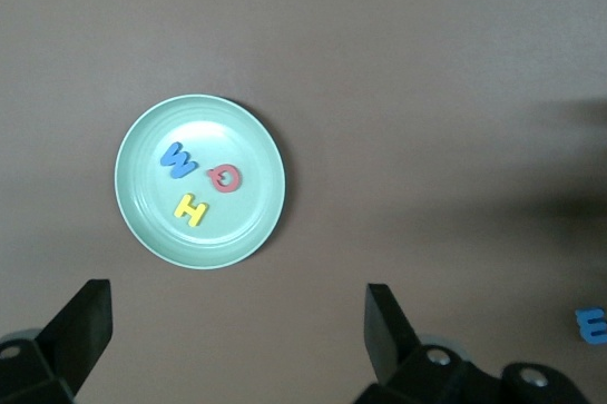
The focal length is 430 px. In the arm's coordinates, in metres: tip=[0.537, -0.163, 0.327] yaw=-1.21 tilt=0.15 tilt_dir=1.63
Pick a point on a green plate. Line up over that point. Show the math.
Green plate: pixel (240, 216)
Where the gripper would land: (300, 183)
Offset right in the picture: about -0.071 m
Offset up in the picture: about -0.037 m
Picture right, in the arm's axes = (cos(yaw), sin(yaw)) = (cos(-1.21), sin(-1.21)) = (0.353, -0.936)
Picture up, in the arm's axes = (-sin(yaw), cos(yaw)) = (0.936, 0.353)
Move = offset right * picture right + offset up * picture up = -0.071 * (0.353, -0.936) + (-0.037) * (0.936, 0.353) = (-0.060, 0.053) m
Goal = tip + move = (0.537, -0.163) + (-0.060, 0.053) = (0.477, -0.110) m
Length of the move = sqrt((-0.060)^2 + 0.053^2) = 0.080 m
Already lined up (within 0.02 m)? 0.080 >= 0.02, so no
